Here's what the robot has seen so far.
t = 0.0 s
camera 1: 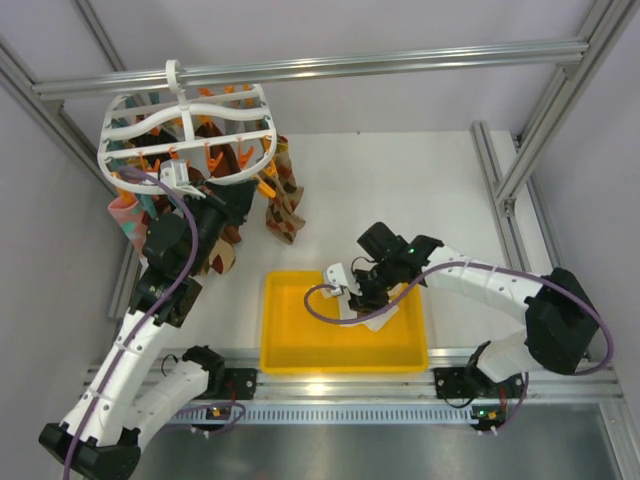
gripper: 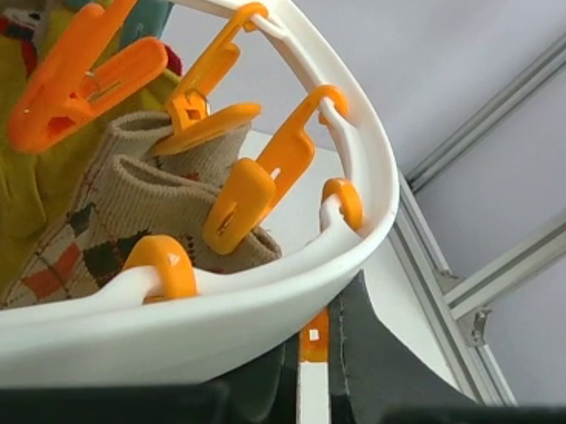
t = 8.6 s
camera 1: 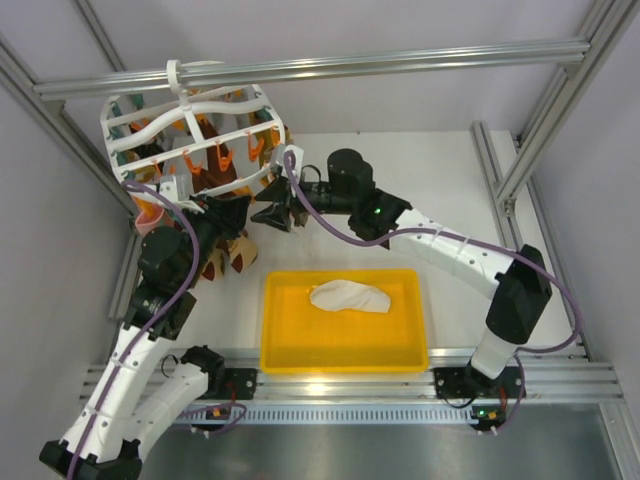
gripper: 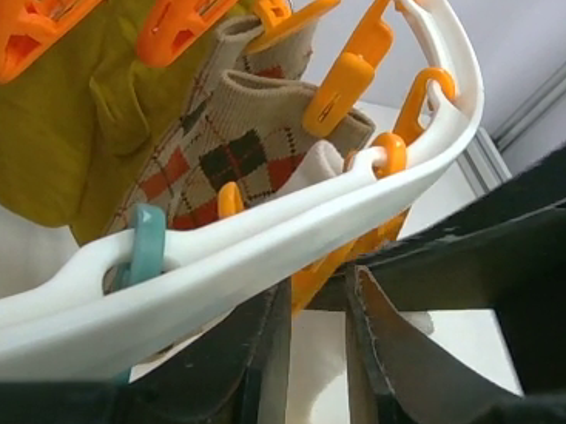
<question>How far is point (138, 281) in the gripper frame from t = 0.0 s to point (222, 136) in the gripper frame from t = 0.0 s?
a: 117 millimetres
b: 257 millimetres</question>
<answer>a</answer>
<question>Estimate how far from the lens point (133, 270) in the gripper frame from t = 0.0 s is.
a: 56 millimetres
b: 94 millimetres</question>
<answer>b</answer>
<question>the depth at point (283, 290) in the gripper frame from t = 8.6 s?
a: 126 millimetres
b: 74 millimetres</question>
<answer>a</answer>
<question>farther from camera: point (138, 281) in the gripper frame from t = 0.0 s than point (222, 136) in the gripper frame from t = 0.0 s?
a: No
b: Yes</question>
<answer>a</answer>
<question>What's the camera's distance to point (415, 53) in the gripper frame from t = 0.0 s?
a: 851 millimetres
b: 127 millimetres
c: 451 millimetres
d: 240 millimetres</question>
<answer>a</answer>
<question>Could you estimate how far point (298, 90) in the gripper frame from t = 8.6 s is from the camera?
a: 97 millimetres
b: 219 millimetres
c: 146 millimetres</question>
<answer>b</answer>
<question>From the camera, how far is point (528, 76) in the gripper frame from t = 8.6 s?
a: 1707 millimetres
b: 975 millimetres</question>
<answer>b</answer>
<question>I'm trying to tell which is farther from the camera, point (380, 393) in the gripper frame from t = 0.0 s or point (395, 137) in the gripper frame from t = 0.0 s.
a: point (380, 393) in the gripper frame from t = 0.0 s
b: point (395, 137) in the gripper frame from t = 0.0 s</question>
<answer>b</answer>
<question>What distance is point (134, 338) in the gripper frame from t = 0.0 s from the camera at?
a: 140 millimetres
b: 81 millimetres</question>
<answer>b</answer>
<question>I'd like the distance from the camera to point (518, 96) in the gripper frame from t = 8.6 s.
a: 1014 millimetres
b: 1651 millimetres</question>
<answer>a</answer>
